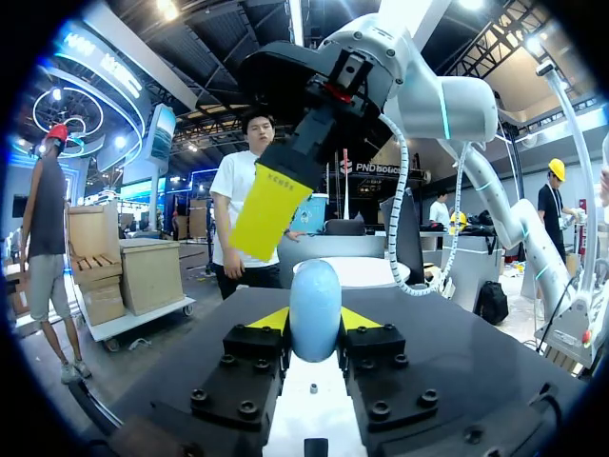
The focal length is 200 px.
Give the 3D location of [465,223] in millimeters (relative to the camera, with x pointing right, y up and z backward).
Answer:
(1662, 106, -1729)

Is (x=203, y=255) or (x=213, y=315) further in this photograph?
(x=203, y=255)

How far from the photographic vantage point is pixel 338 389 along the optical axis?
20.4cm

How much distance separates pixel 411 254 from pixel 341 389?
37.29 inches

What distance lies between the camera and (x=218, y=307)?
1.569 feet

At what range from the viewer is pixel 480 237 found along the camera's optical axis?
141.4 cm

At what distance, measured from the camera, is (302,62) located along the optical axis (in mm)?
99

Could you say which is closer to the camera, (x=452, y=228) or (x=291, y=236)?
(x=291, y=236)

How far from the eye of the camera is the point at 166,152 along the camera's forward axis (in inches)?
98.46

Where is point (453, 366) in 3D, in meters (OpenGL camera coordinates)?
(0.226, -0.215, -0.210)

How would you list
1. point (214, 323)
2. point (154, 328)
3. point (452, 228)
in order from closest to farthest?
point (214, 323)
point (154, 328)
point (452, 228)

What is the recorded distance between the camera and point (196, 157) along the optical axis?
18.689 ft

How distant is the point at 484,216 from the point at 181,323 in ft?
10.702

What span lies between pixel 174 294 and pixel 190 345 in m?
1.588

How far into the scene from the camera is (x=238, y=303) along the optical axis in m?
0.522

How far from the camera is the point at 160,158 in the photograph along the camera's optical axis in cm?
232.9

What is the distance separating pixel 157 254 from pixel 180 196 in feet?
18.125

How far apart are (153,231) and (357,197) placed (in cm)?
506.4

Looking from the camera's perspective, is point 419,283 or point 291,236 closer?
point 419,283

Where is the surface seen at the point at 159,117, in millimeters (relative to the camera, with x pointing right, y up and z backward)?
(-2417, 1809, -2037)

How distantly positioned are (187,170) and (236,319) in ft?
23.413

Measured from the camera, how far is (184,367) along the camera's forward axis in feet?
0.702

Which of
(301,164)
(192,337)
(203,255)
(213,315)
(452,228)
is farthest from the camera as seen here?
(203,255)
